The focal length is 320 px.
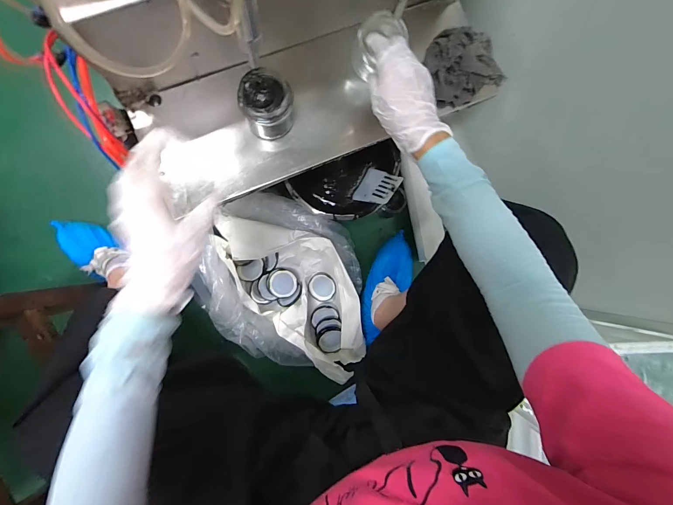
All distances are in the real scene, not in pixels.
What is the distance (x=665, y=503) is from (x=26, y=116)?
1179mm

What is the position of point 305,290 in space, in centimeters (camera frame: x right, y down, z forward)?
(-7.0, 8.6, 71.6)

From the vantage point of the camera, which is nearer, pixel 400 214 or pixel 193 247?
pixel 193 247

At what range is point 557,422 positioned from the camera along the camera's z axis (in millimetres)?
220

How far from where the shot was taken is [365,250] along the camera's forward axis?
79.5 cm

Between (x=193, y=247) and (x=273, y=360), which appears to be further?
(x=273, y=360)

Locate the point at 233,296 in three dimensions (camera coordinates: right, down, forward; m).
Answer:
(-0.204, 0.088, 0.629)

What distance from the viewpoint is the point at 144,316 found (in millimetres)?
262

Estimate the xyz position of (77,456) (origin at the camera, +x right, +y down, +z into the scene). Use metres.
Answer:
(-0.204, 0.162, 0.250)

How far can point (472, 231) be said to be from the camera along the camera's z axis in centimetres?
34.0

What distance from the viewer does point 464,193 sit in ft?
1.11

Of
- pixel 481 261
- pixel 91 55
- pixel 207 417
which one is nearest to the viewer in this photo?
pixel 91 55

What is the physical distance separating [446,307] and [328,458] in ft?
0.80

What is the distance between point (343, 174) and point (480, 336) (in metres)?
0.47

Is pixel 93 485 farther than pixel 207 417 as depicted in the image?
No

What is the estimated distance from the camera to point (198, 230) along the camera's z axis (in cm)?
29.3

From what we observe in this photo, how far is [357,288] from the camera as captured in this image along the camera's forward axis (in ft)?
2.32

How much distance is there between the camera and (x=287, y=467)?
41.8 centimetres

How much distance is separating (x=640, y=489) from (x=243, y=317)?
585 millimetres

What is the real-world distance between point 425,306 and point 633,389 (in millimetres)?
266

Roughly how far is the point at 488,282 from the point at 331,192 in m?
0.49

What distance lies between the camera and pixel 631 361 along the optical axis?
77.7 centimetres

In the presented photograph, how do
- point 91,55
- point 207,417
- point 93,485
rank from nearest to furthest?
point 91,55
point 93,485
point 207,417
